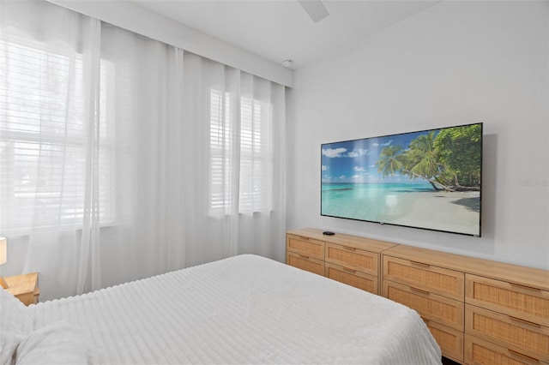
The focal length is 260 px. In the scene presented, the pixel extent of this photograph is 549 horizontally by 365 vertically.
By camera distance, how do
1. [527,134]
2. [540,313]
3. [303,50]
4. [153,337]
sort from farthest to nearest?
[303,50]
[527,134]
[540,313]
[153,337]

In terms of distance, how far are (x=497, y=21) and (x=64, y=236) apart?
3781mm

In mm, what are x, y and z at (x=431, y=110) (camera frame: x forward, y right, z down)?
(2330, 1423, -659)

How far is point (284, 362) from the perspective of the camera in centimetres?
92

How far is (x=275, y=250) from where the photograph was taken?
11.6 ft

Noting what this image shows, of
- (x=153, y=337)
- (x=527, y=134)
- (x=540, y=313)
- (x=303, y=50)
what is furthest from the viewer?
(x=303, y=50)

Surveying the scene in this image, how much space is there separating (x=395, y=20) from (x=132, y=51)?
2.51 metres

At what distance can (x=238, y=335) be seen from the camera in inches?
43.4

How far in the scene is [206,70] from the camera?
2.86 meters

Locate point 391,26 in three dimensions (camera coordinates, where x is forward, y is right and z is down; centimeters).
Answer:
(259, 118, -158)

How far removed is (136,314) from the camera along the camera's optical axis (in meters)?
1.27

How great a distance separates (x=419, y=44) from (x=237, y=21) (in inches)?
69.1

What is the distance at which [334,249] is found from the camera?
8.42 feet

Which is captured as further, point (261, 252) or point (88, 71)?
point (261, 252)

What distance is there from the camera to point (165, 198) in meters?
2.53

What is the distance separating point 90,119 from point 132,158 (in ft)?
1.45

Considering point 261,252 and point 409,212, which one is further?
point 261,252

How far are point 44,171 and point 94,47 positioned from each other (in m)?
1.08

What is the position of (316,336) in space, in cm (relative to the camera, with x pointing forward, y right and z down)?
(108, 18, 65)

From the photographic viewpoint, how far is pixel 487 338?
1.66 meters

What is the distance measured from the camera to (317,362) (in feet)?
3.02

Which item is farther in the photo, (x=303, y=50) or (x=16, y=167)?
(x=303, y=50)

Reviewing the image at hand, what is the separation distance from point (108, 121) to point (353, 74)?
2.54 metres
